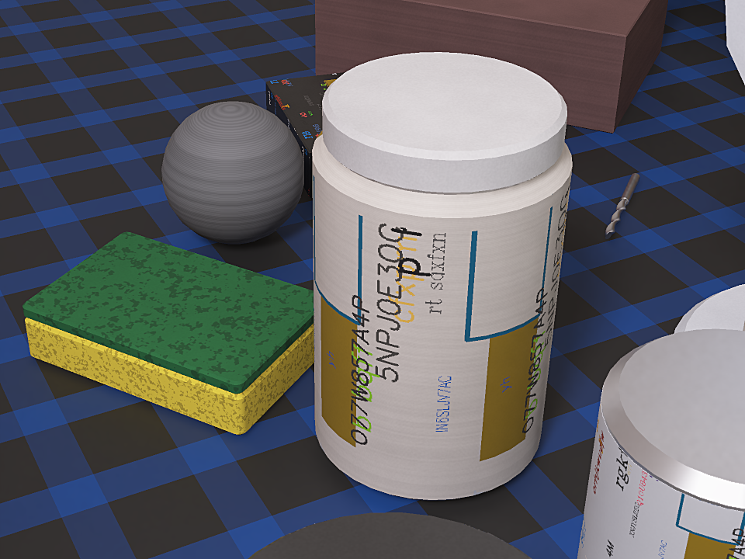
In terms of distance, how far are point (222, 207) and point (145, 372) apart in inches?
4.03

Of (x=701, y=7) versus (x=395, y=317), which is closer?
(x=395, y=317)

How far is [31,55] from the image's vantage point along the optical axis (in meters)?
0.784

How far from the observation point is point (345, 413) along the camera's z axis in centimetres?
44.0

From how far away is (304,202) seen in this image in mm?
634

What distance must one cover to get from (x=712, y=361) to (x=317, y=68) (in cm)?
46.1

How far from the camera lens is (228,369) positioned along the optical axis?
1.548ft

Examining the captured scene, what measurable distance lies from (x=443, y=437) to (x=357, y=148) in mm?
108

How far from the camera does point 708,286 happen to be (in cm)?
57.4

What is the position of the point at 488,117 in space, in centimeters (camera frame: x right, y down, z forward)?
(3.7, -5.1, 39.5)

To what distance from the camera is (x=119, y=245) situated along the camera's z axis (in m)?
0.545

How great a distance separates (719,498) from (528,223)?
0.120 meters

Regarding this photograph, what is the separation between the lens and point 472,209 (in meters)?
0.382

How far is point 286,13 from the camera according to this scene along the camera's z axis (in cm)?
85.1

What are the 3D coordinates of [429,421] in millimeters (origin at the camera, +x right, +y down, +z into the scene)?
(19, 48, 425)

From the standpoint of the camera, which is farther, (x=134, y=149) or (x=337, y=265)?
(x=134, y=149)

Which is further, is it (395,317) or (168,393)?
(168,393)

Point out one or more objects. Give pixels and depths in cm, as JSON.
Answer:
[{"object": "sponge", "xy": [176, 330], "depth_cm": 49.2}, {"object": "ball", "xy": [233, 172], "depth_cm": 55.5}]
